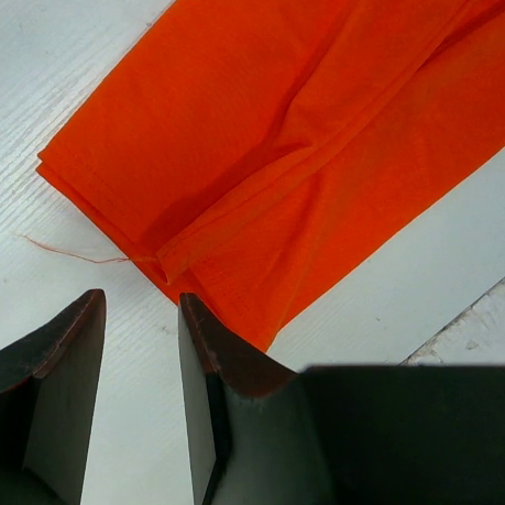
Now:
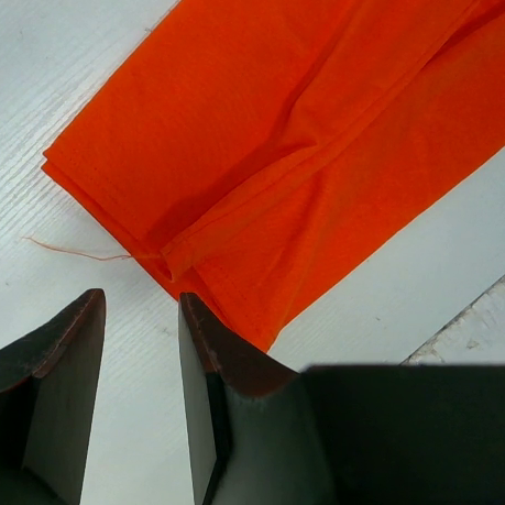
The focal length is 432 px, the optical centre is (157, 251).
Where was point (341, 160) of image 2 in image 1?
[343, 159]
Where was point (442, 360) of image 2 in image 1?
[441, 361]
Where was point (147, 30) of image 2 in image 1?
[149, 25]
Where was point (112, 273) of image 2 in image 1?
[109, 274]
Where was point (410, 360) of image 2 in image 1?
[410, 360]
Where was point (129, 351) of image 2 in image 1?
[127, 349]
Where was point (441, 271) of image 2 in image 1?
[441, 272]
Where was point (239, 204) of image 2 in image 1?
[239, 202]
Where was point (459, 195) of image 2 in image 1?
[460, 196]
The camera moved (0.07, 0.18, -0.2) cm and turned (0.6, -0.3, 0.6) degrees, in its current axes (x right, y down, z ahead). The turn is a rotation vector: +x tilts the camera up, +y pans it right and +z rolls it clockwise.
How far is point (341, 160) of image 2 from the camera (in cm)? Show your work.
Same point in image 1: (343, 159)
Lens distortion: small
Corrected for the turn = (343, 159) rotated by (-0.6, 0.3, -0.6) degrees = (344, 162)
Shift in x = 344 − 341 = 3 px, too small to triangulate
Depth by eye ≈ 26.5 cm
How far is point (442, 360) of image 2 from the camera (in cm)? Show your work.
Same point in image 1: (441, 361)
Lens distortion: too large to triangulate
Depth by eye ≈ 32.1 cm
